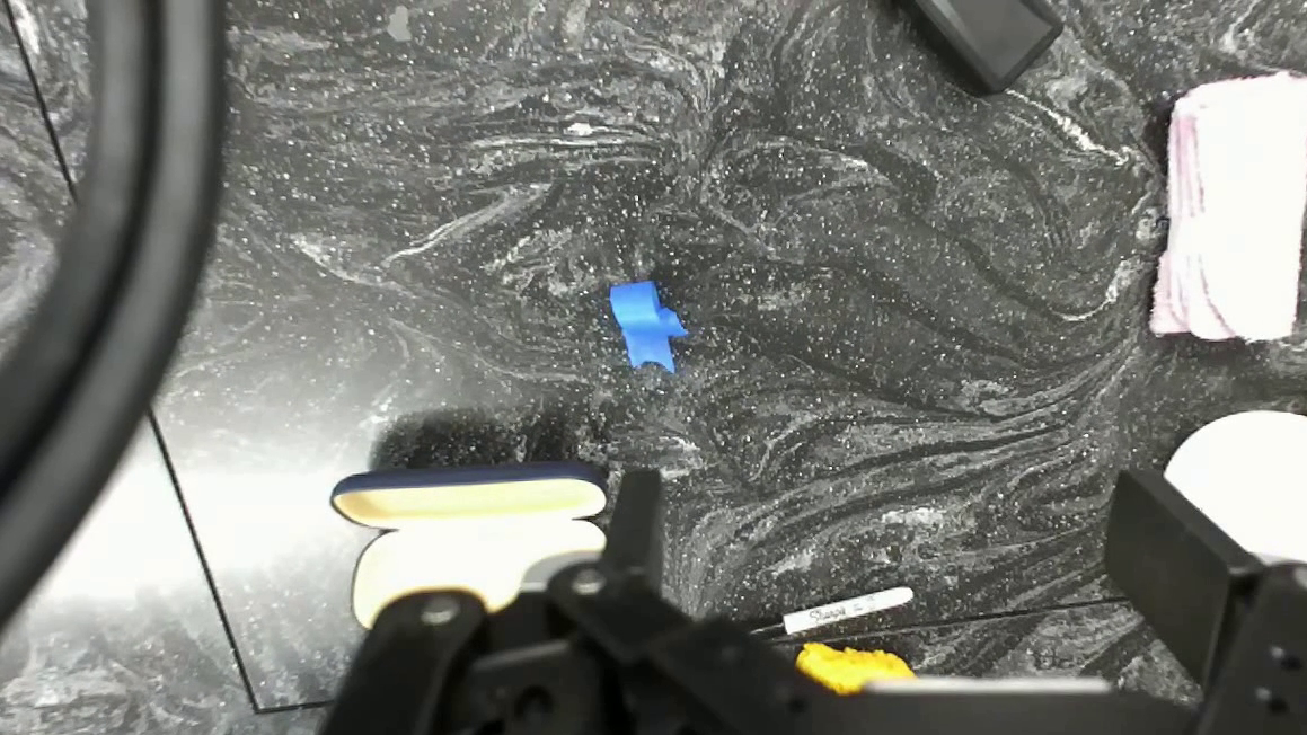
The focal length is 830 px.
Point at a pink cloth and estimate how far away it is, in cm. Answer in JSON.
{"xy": [1225, 294], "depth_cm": 47.4}
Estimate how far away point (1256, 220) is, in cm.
46.0
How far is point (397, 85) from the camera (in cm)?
43.6
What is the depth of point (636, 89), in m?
0.445
